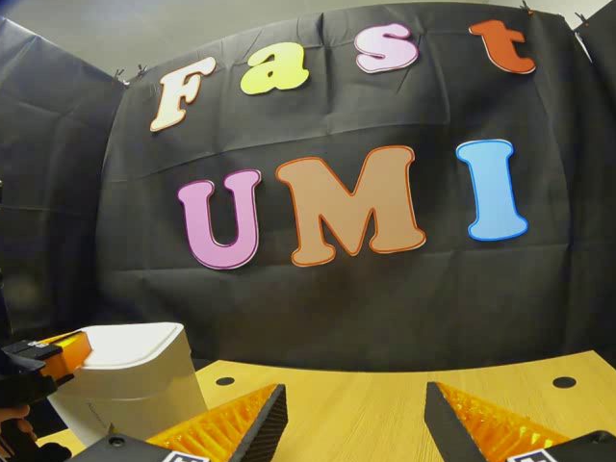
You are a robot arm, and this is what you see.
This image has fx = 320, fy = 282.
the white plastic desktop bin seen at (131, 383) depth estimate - 0.261 m.
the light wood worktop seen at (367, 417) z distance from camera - 0.516 m.
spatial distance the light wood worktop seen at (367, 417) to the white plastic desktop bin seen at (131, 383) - 0.467 m.
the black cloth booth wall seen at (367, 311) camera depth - 0.824 m.
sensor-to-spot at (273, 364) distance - 0.900 m.
